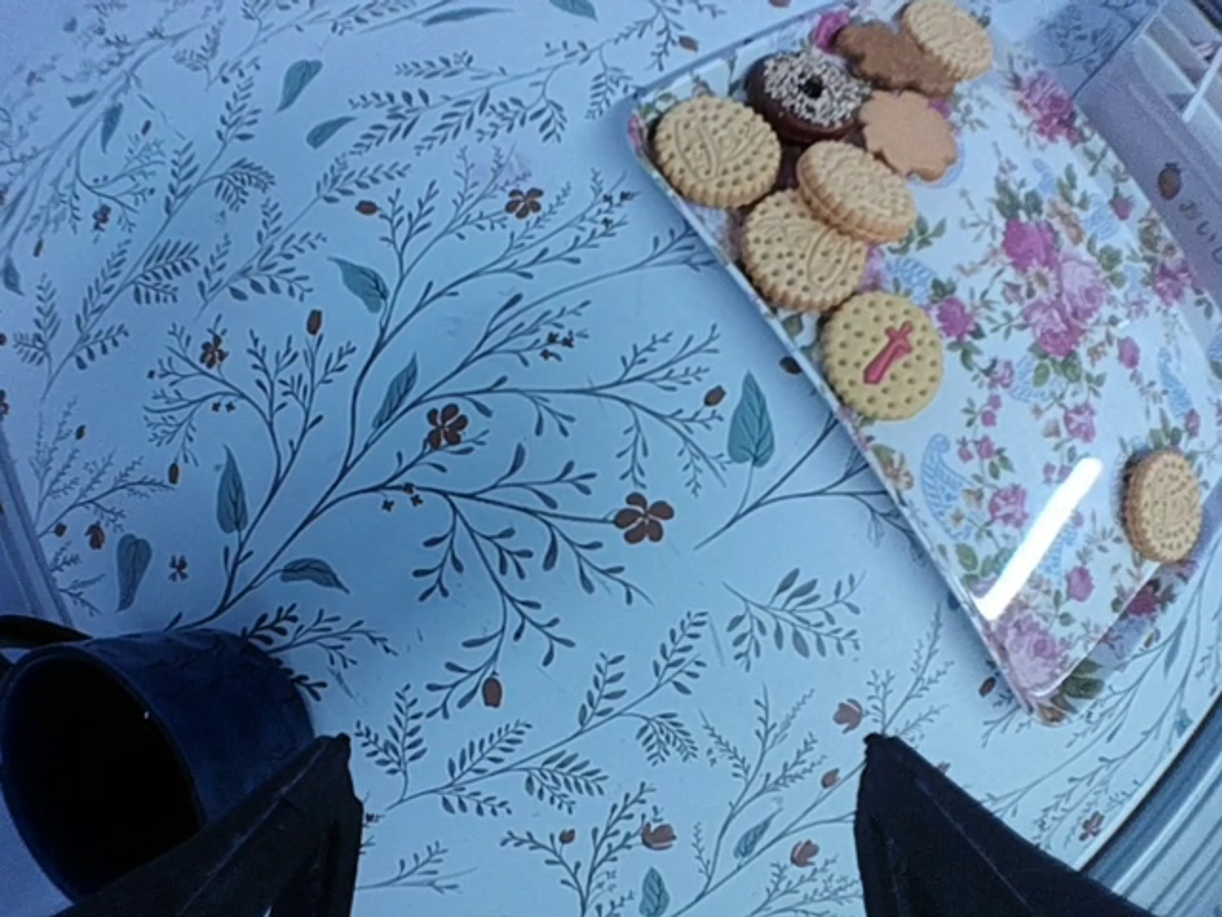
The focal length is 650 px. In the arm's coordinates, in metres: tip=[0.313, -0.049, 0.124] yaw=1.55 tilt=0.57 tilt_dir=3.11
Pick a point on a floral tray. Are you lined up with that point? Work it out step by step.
Floral tray: at (1045, 268)
Where the gripper would land: (605, 648)
Gap right in the picture ≈ 0.190 m
Gap up in the picture ≈ 0.147 m
Picture right, in the arm's axes = (cos(yaw), sin(yaw)) = (cos(1.55), sin(1.55)) = (0.021, 1.000)
Picture up, in the arm's axes = (-sin(yaw), cos(yaw)) = (-1.000, 0.021)
Move = gap right × picture right + gap up × picture up = 0.190 × (0.021, 1.000) + 0.147 × (-1.000, 0.021) = (-0.143, 0.193) m
Goal = tip + move = (0.313, -0.049) + (-0.143, 0.193) = (0.170, 0.144) m
Distance to move = √((-0.143)² + 0.193²) = 0.240 m
Lined up (within 0.02 m)? 0.240 ≥ 0.02, so no
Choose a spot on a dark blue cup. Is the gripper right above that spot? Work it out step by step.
Dark blue cup: at (138, 736)
Where the gripper would land: (605, 648)
Gap right in the picture ≈ -0.157 m
Gap up in the picture ≈ -0.035 m
Picture right, in the arm's axes = (cos(yaw), sin(yaw)) = (cos(1.55), sin(1.55)) = (0.021, 1.000)
Picture up, in the arm's axes = (-sin(yaw), cos(yaw)) = (-1.000, 0.021)
Move = gap right × picture right + gap up × picture up = -0.157 × (0.021, 1.000) + (-0.035) × (-1.000, 0.021) = (0.032, -0.158) m
Goal = tip + move = (0.313, -0.049) + (0.032, -0.158) = (0.345, -0.207) m
Distance to move = √(0.032² + (-0.158)²) = 0.161 m
Lined up (within 0.02 m)? 0.161 ≥ 0.02, so no
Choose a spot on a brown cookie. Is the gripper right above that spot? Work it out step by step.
Brown cookie: at (884, 56)
Where the gripper would land: (605, 648)
Gap right in the picture ≈ 0.122 m
Gap up in the picture ≈ 0.240 m
Picture right, in the arm's axes = (cos(yaw), sin(yaw)) = (cos(1.55), sin(1.55)) = (0.021, 1.000)
Picture up, in the arm's axes = (-sin(yaw), cos(yaw)) = (-1.000, 0.021)
Move = gap right × picture right + gap up × picture up = 0.122 × (0.021, 1.000) + 0.240 × (-1.000, 0.021) = (-0.237, 0.127) m
Goal = tip + move = (0.313, -0.049) + (-0.237, 0.127) = (0.076, 0.078) m
Distance to move = √((-0.237)² + 0.127²) = 0.269 m
Lined up (within 0.02 m)? 0.269 ≥ 0.02, so no
